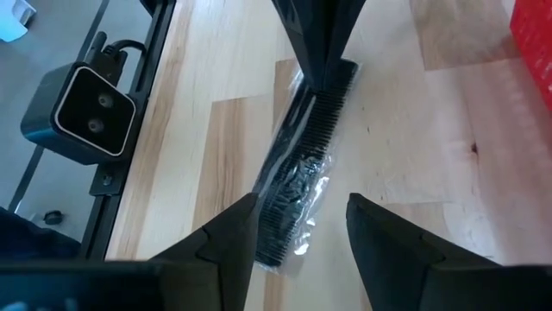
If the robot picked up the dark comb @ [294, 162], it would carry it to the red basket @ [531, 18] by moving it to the right in the frame.
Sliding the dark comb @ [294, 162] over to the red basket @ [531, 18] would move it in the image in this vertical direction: up.
